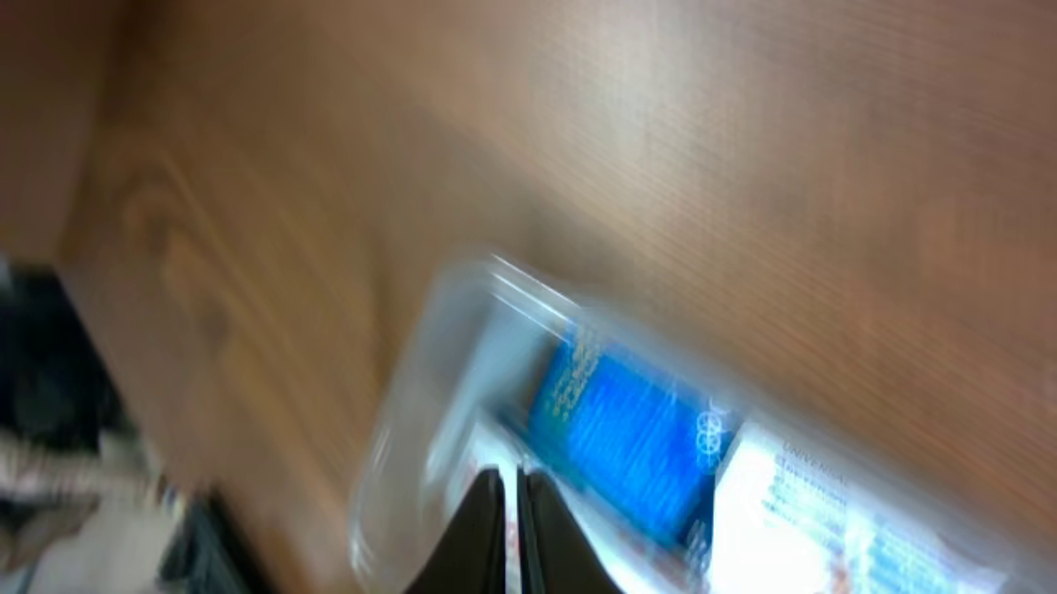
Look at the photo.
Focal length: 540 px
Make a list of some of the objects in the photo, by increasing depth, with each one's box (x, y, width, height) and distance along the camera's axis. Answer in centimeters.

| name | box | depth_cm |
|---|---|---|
| blue box | [527, 325, 211, 231] | 23.6 |
| clear plastic container | [350, 257, 707, 335] | 29.3 |

